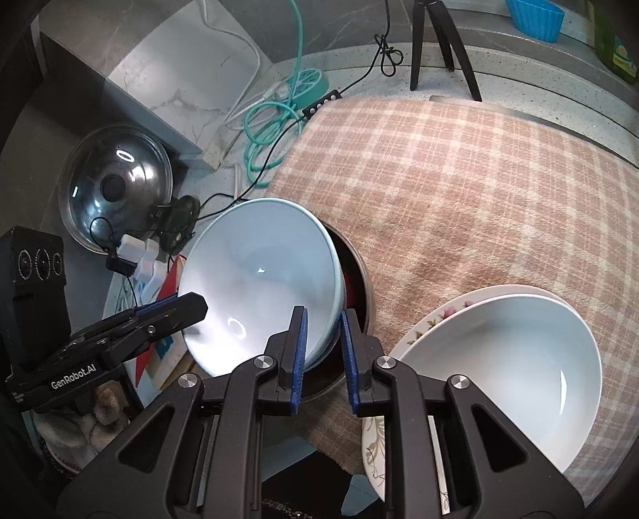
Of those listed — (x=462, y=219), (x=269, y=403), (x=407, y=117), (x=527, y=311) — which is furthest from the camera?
(x=407, y=117)

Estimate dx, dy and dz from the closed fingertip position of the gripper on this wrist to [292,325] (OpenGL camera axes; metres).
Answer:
(-0.013, 0.006, 0.030)

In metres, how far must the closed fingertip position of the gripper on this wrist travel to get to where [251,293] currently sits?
0.062

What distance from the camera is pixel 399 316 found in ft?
0.641

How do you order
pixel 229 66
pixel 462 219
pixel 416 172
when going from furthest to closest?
pixel 229 66
pixel 416 172
pixel 462 219

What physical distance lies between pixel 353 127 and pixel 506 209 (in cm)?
21.1

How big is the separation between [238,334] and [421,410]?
13.3 cm

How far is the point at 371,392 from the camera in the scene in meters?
0.067

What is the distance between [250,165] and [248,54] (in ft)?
1.017

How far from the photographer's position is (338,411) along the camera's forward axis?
7.55 inches

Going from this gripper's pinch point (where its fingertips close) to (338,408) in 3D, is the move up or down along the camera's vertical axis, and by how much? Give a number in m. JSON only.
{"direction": "down", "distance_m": 0.106}

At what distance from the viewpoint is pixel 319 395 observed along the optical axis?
0.139m

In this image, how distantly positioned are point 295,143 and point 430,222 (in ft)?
0.697

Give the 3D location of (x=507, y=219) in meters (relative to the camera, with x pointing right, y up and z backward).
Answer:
(0.168, 0.030, -0.174)

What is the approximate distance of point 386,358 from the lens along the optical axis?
79 millimetres

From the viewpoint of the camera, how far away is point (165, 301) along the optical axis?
13.6 cm

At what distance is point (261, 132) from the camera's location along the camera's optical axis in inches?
17.29

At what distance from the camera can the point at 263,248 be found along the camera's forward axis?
0.157 m

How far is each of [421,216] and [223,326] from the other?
19.0 cm

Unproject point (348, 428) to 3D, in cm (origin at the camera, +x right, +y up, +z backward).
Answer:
(2.6, -16.0, -18.1)

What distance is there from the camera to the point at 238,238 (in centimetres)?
15.7

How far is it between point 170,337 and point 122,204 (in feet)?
1.097

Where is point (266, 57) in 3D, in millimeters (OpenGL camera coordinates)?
(-131, 478, -453)

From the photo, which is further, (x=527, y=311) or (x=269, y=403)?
(x=527, y=311)

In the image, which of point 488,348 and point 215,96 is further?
point 215,96

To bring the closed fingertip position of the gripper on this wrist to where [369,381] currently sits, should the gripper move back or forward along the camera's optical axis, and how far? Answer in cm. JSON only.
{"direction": "back", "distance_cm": 5.8}
